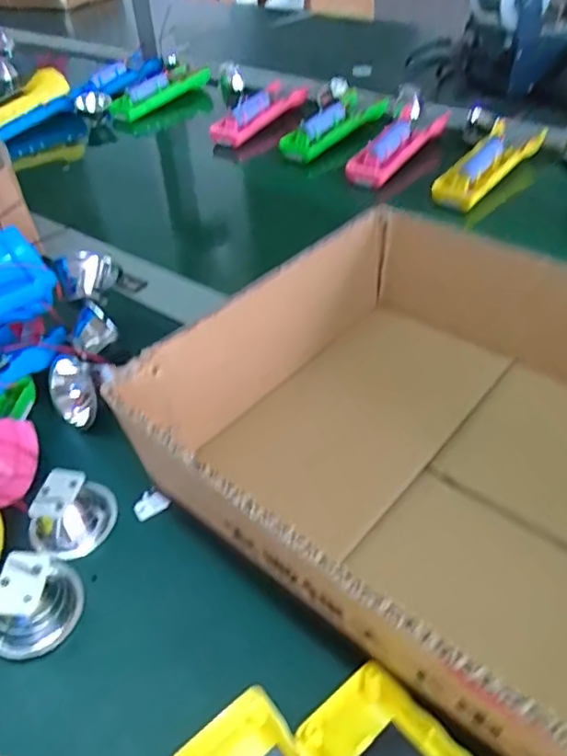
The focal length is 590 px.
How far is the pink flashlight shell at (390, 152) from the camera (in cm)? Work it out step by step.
Endpoints: (368, 188), (448, 111)
True size ≈ 11.3 cm
Apparent size = √((448 − 368)² + (188 − 111)²) = 111 px
Distance = focal length × true size / apparent size = 590 × 11.3 / 111 = 60.1 cm
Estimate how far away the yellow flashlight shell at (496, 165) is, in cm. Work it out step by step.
Endpoints: (459, 212), (545, 128)
True size ≈ 11.4 cm
Apparent size = √((545 − 459)² + (212 − 128)²) = 120 px
Distance = focal length × true size / apparent size = 590 × 11.4 / 120 = 56.0 cm
